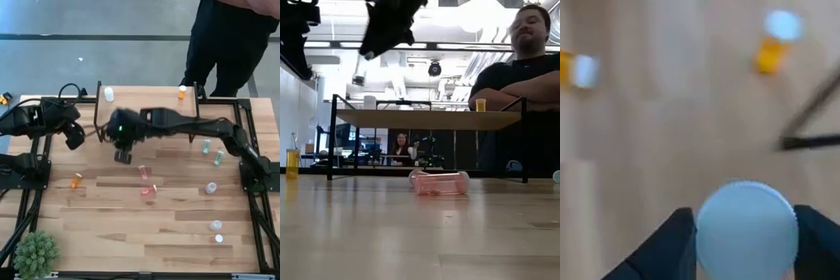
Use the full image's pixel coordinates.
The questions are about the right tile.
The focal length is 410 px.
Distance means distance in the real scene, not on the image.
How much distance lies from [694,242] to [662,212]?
0.24 m

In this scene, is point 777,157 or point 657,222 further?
point 777,157

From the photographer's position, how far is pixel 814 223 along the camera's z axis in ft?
0.30

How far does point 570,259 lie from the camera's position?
0.31 meters

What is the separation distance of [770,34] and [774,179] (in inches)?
4.69

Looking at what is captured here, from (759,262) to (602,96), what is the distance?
11.02 inches

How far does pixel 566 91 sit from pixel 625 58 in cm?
5.8

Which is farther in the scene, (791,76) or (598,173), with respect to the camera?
(791,76)

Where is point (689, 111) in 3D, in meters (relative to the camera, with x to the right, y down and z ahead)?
(-0.009, -0.024, 0.356)

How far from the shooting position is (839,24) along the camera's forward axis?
1.317 ft

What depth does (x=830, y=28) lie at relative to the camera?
0.40 m

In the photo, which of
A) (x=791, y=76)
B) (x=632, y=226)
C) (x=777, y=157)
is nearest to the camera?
(x=632, y=226)

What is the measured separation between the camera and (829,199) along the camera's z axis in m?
0.34

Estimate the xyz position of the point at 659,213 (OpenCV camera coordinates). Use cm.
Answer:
(-3.2, 5.9, 32.4)

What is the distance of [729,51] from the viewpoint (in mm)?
379

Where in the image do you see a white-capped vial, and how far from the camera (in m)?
(745,235), 0.100 m

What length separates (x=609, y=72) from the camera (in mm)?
361

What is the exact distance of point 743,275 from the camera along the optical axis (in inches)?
3.91
